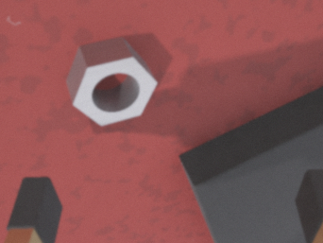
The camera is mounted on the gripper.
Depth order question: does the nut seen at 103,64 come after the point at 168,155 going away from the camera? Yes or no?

No.

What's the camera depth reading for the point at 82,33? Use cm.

The point at 82,33 sits 12.7 centimetres from the camera.

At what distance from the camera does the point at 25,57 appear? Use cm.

The point at 25,57 sits 12.6 centimetres from the camera.

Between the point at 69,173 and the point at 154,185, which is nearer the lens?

Comparing the point at 154,185 with the point at 69,173, the nearer to the camera is the point at 69,173.

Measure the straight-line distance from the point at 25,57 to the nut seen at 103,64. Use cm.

The segment joining the point at 25,57 and the nut seen at 103,64 has a length of 2.6 centimetres.

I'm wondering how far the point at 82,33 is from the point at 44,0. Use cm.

The point at 82,33 lies at a distance from the point at 44,0 of about 1.6 centimetres.

